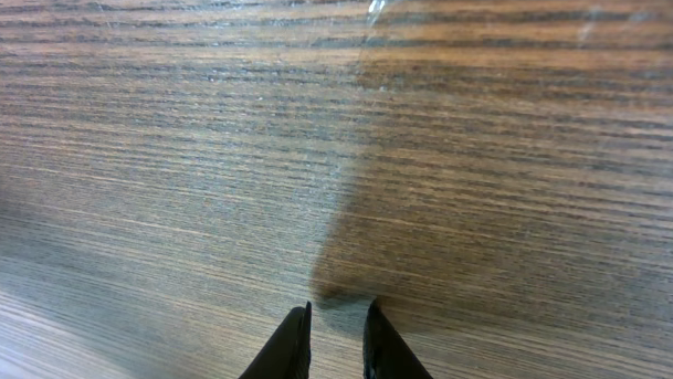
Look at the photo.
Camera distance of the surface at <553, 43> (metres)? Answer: Roughly 0.048 m.
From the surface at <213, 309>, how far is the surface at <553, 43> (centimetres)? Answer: Just about 11.6 cm.
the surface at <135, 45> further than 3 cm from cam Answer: yep
